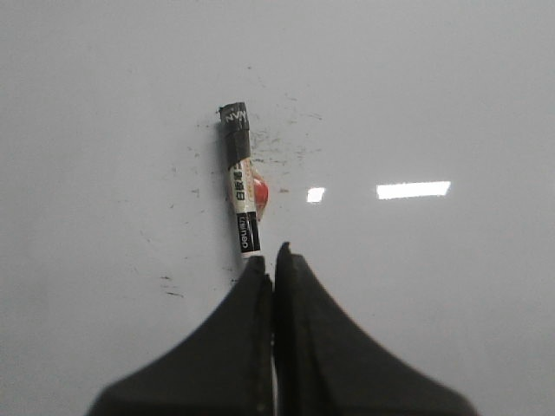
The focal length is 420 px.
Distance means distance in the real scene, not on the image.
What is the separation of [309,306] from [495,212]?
0.296 metres

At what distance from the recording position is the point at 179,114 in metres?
0.336

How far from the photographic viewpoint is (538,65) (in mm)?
341

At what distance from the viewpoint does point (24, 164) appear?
331 mm

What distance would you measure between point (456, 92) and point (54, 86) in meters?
0.318

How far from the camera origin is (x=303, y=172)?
13.14 inches

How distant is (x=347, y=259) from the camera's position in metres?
0.329

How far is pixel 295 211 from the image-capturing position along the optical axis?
1.087 ft

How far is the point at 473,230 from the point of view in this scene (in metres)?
0.333

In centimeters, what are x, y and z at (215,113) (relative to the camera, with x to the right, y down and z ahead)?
(-5.0, -5.9, 33.6)

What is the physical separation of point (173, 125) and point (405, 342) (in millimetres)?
245

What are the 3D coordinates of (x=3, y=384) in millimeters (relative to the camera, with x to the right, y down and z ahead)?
(-206, 147, 320)

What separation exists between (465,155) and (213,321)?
30.7 centimetres

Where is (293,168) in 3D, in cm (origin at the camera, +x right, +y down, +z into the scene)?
(1.2, -1.6, 33.4)

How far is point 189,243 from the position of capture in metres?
0.328

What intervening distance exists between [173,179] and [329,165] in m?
0.123

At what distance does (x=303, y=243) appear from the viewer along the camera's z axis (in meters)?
0.330

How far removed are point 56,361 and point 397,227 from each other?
0.911 feet
